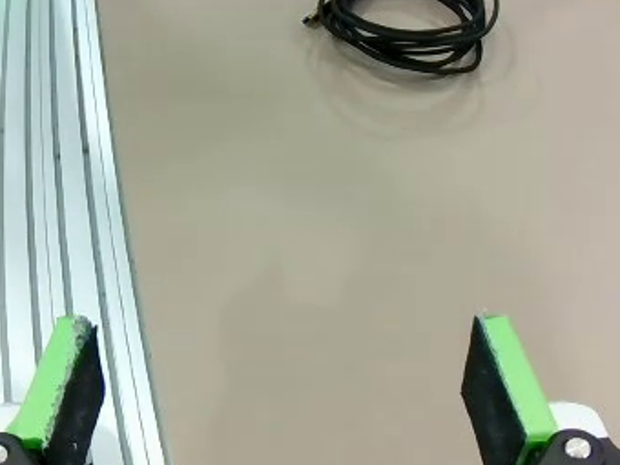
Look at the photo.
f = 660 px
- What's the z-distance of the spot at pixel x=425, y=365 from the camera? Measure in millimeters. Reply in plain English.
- The spot at pixel x=425, y=365 sits 357 millimeters from the camera.
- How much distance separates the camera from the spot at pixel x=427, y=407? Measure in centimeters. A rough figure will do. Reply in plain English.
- Along the camera's viewing axis, the spot at pixel x=427, y=407 is 34 centimeters out.
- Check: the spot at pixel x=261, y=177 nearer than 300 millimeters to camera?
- nope
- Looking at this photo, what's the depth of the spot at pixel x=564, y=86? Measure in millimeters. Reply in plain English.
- The distance from the camera to the spot at pixel x=564, y=86 is 481 millimeters.
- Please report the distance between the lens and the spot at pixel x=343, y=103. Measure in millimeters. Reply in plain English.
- The camera is separated from the spot at pixel x=343, y=103 by 466 millimeters.
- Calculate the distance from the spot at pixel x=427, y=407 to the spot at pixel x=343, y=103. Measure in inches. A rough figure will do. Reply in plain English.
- The Euclidean distance from the spot at pixel x=427, y=407 to the spot at pixel x=343, y=103 measures 9 inches.
